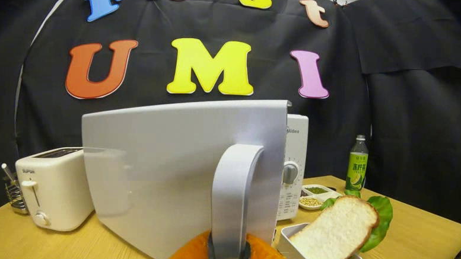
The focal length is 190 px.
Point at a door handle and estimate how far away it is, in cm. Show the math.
Pixel: (232, 201)
Edges: (211, 214), (246, 221)
Span in the image = √((246 − 211)² + (221 − 214)²) = 36 px
Real span ≈ 2.1 cm
Depth = focal length × real span ÷ span in the image = 190 × 2.1 ÷ 36 = 11.1 cm
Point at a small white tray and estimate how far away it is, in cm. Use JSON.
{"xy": [294, 240], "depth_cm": 24.0}
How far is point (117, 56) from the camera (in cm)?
57.2
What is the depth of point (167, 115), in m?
0.148
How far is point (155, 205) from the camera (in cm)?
16.9
